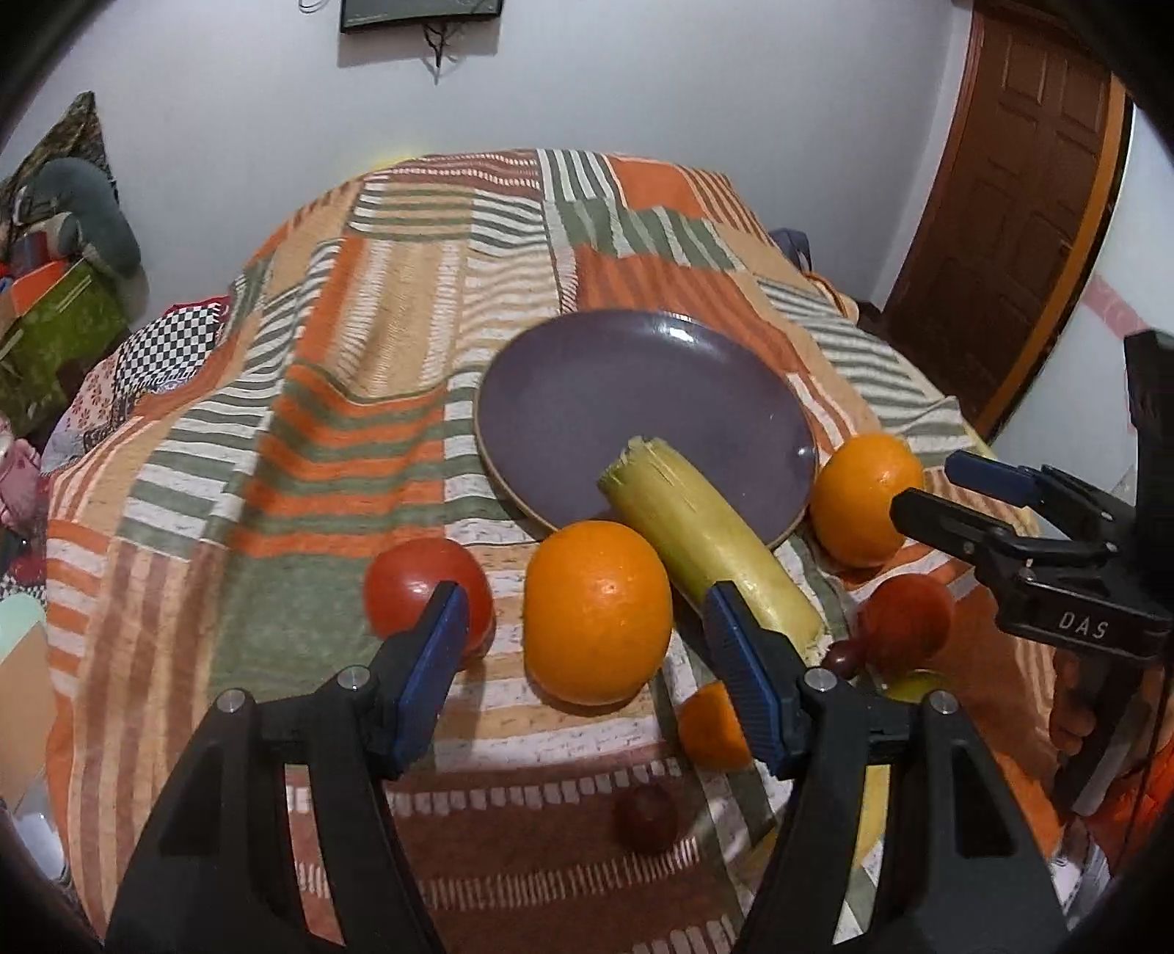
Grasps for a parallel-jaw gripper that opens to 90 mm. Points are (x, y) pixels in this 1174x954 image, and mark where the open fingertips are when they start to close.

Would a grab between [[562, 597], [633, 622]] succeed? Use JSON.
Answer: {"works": false, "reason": "too_narrow"}

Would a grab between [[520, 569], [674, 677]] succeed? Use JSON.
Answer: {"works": true}

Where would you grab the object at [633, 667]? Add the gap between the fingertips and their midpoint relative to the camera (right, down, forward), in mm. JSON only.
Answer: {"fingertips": [[493, 597], [694, 647]], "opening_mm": 74, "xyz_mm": [2, 53, 151]}

